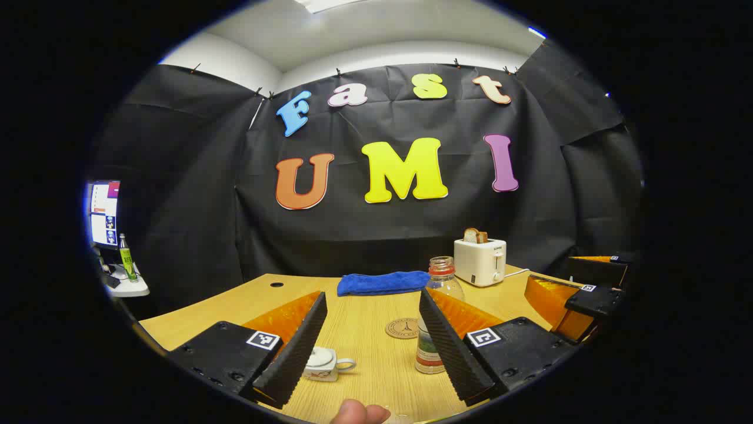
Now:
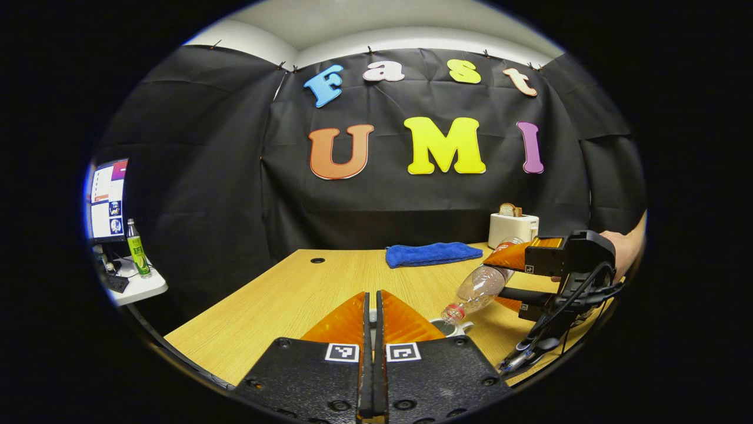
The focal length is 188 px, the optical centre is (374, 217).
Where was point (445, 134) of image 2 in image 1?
[403, 158]
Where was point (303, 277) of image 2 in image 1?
[257, 300]
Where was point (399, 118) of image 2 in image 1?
[358, 145]
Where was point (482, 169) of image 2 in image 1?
[444, 193]
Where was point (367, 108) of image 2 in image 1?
[330, 136]
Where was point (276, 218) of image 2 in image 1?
[248, 244]
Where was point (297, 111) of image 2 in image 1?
[269, 139]
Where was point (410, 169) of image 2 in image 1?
[367, 198]
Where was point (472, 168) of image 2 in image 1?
[432, 192]
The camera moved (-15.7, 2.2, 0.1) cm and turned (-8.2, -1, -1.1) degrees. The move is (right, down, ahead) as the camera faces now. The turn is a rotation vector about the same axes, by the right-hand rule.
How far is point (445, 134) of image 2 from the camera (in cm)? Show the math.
In image 1: (403, 158)
Lens distortion: too large to triangulate
Estimated depth ≈ 68.6 cm
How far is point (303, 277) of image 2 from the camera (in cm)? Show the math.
In image 1: (257, 300)
Lens distortion: too large to triangulate
Estimated depth ≈ 49.7 cm
